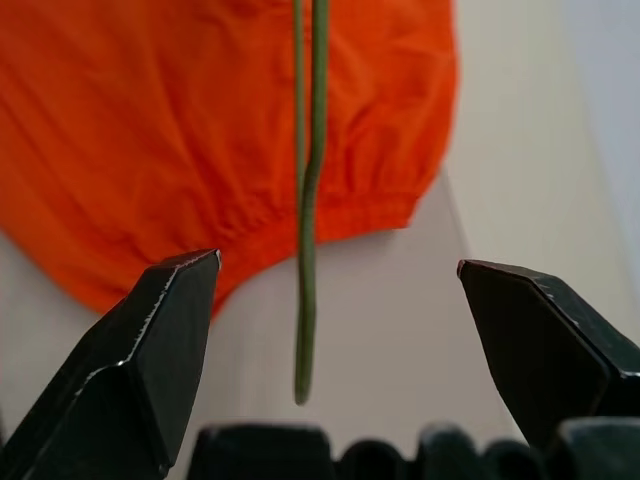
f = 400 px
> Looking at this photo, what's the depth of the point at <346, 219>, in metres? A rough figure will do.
Roughly 0.29 m
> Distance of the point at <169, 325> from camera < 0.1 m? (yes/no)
Yes
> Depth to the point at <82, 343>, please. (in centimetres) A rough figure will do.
Roughly 6 cm
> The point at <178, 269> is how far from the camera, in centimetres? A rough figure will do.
Roughly 7 cm
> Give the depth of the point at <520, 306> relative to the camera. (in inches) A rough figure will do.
Roughly 3 in
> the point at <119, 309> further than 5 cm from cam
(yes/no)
Yes
